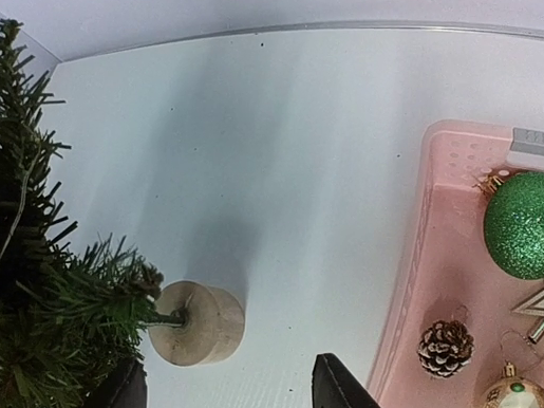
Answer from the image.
Would you say the green ball is to the left of my fingertips?
Options: No | Yes
No

To reach the pink basket at (448, 273), which way would the green ball need to slide across the image, right or left?
Options: right | left
left

State whether the pine cone appears to the left or right of the gripper in the photo.
Options: right | left
right

